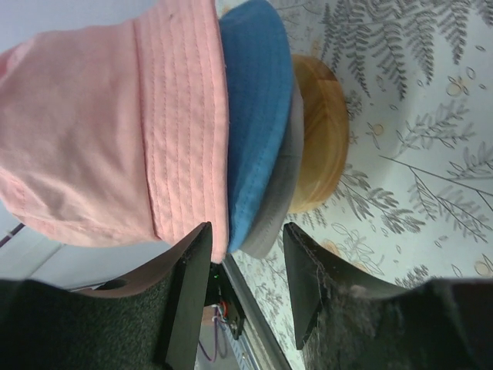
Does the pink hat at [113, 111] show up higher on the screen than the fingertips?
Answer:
Yes.
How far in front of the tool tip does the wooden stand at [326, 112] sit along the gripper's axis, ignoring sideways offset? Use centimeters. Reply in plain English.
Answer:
The gripper's remaining advance to be level with the wooden stand at [326, 112] is 11.7 centimeters.
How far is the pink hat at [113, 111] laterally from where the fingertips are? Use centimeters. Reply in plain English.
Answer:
To line the gripper up with the pink hat at [113, 111], it needs to move 8.8 centimeters to the left.
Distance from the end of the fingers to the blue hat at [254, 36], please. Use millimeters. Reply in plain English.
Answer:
From the fingertips, the distance to the blue hat at [254, 36] comes to 121 millimeters.
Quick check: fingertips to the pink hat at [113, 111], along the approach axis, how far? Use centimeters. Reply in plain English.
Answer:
To be level with the pink hat at [113, 111], the gripper must still advance 8.2 centimeters.
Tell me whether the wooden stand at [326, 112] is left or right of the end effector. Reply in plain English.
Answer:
From the hand's current position, the wooden stand at [326, 112] is to the right.
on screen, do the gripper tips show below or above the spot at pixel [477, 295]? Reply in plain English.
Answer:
In the picture, the gripper tips are above the spot at pixel [477, 295].
